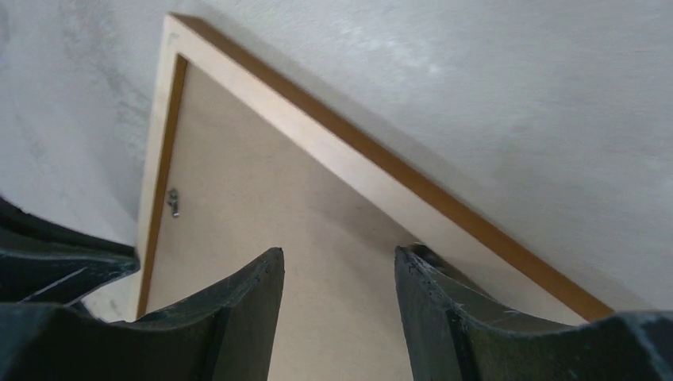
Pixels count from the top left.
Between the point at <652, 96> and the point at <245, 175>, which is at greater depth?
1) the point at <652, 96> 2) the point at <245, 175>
2
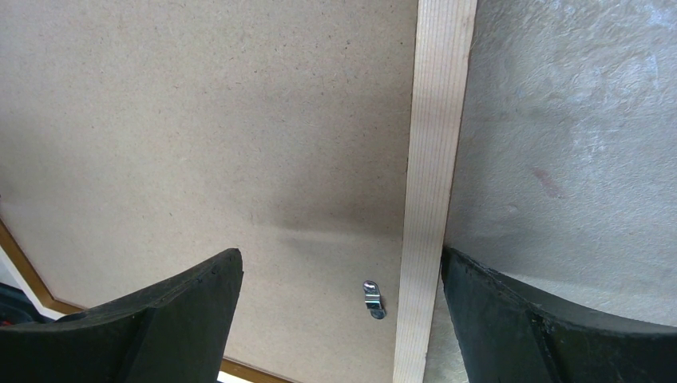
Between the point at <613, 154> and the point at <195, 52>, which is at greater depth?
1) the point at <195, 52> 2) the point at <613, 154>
1
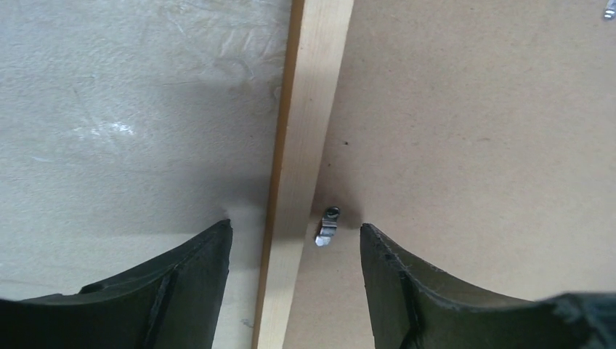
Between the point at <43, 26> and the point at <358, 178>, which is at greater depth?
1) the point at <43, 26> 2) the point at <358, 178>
2
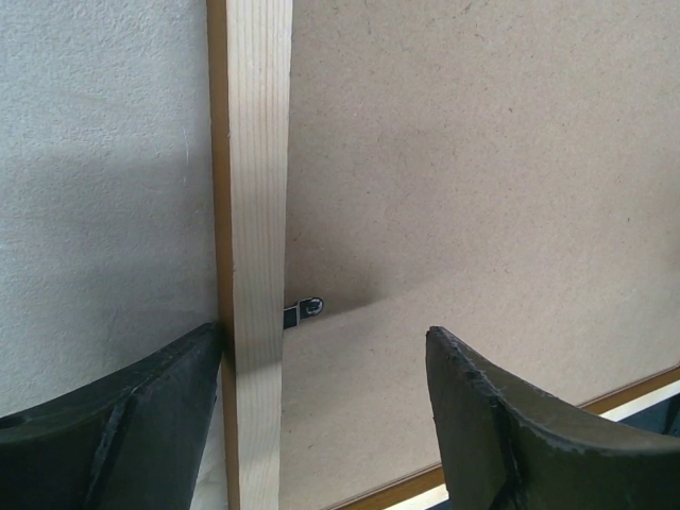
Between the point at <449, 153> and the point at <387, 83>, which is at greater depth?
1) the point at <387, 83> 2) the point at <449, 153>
2
